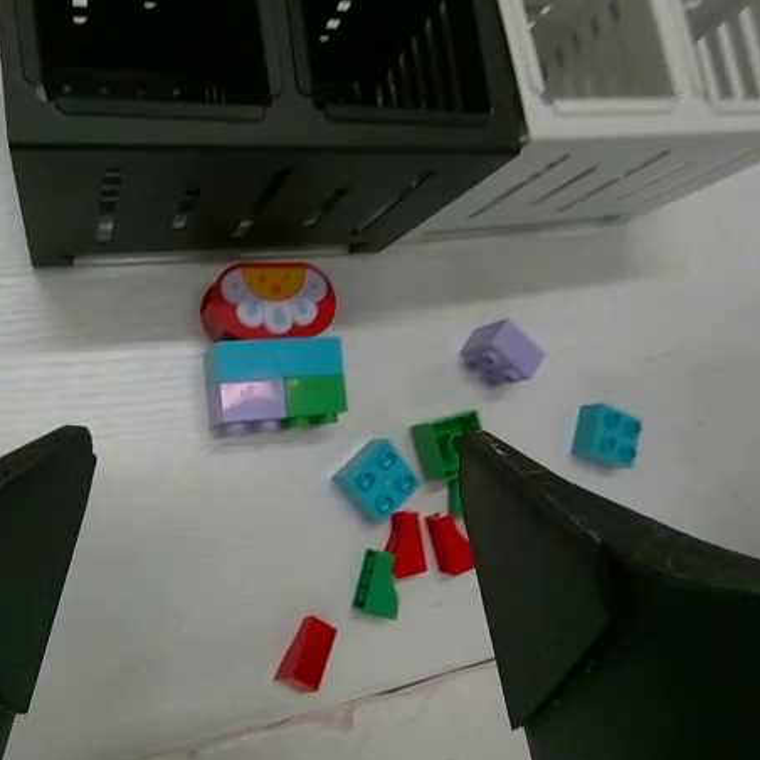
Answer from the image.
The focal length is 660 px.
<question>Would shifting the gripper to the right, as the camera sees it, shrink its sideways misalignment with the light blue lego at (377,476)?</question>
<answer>yes</answer>
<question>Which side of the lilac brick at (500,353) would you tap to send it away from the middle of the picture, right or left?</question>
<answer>left</answer>
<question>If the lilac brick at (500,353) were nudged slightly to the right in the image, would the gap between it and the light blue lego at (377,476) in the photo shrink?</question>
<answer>no</answer>
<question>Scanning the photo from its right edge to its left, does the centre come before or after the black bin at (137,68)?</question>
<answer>before</answer>
